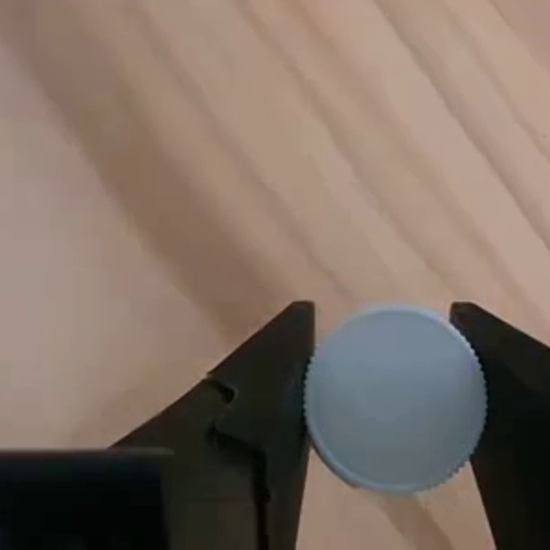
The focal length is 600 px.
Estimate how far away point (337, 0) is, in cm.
27.0
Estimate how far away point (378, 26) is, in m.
0.273
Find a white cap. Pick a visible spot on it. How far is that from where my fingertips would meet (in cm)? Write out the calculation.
Where the fingertips would meet: at (394, 324), depth ≈ 10.9 cm
White cap: at (396, 400), depth ≈ 8.5 cm
Forward = object depth − fingertip depth = 8.5 − 10.9 = -2.4 cm
Right of the fingertips ≈ -0.2 cm
Down from the fingertips ≈ 0.7 cm
Straight-line distance = √(forward² + right² + down²) = √((-2.4)² + (-0.2)² + 0.7²) = 2.5 cm
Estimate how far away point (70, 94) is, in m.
0.235
